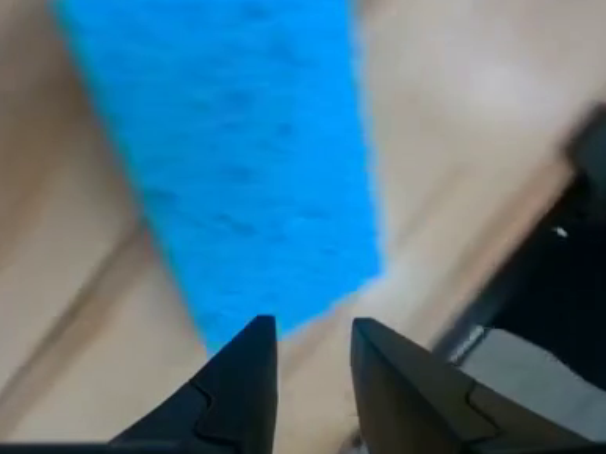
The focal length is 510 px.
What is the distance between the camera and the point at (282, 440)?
19.5 centimeters
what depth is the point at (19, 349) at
12.7 centimeters
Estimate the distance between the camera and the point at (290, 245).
13.9 centimeters
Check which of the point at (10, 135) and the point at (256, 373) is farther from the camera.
The point at (10, 135)
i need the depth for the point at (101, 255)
12.9 centimeters
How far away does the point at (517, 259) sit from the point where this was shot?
22.6 centimeters
